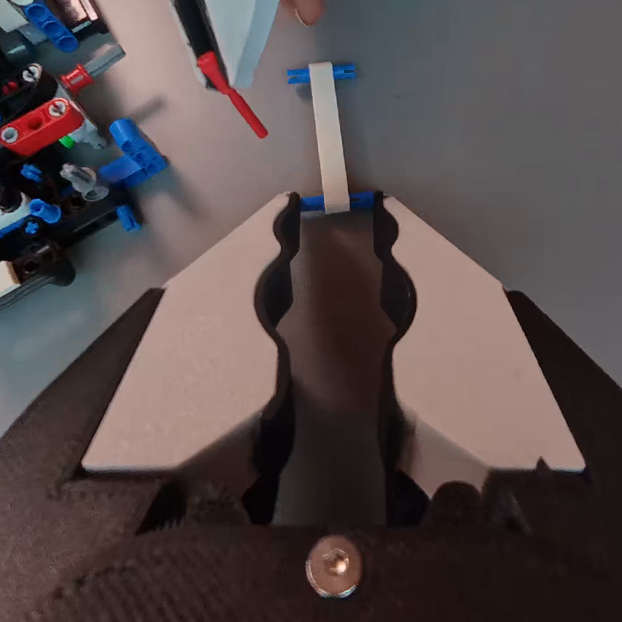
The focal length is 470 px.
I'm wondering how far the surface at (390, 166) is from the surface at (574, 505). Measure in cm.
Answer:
11.8
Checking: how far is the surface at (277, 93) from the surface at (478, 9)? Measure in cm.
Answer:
8.0
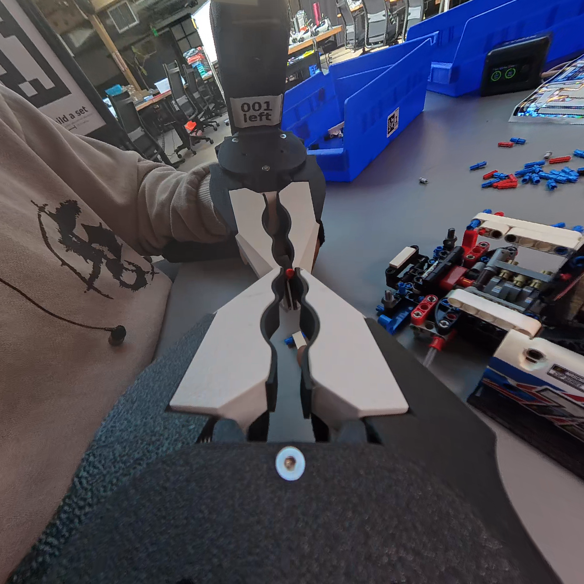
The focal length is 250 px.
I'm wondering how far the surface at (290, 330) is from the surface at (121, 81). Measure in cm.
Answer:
666.9
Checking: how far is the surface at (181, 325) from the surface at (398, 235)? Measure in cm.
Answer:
25.5
